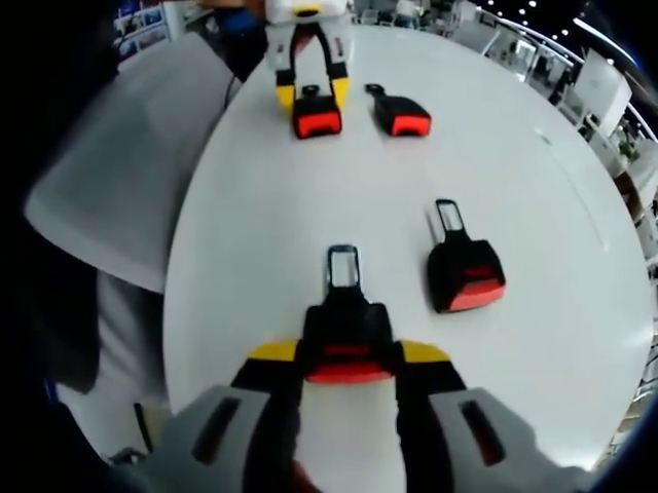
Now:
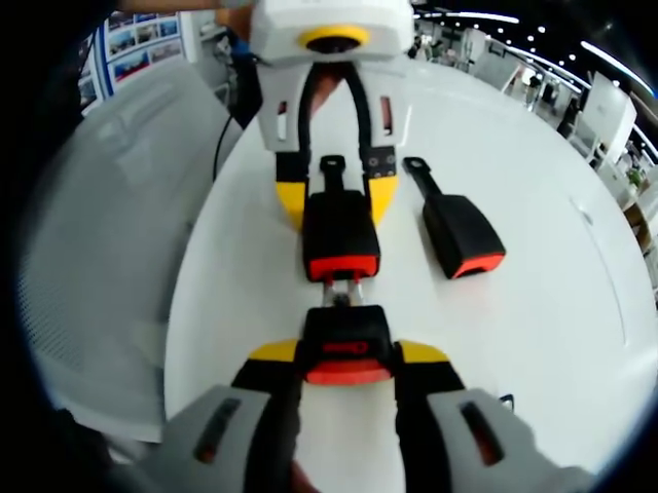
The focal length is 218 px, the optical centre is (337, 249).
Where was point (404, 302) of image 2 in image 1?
[360, 149]
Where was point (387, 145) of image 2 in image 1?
[340, 61]
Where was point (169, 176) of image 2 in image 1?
[193, 108]
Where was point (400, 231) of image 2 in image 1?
[359, 119]
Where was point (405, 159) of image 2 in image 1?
[366, 86]
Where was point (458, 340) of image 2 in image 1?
[402, 169]
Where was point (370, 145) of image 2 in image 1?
[331, 62]
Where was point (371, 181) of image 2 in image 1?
[333, 80]
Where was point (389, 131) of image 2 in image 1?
[341, 55]
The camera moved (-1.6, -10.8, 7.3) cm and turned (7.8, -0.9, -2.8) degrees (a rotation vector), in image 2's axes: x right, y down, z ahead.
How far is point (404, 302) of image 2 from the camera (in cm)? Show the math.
In image 1: (360, 149)
Lens distortion: too large to triangulate
Depth ≈ 14.3 cm
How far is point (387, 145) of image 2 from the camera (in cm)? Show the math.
In image 1: (340, 61)
Lens distortion: too large to triangulate
Depth ≈ 12.9 cm
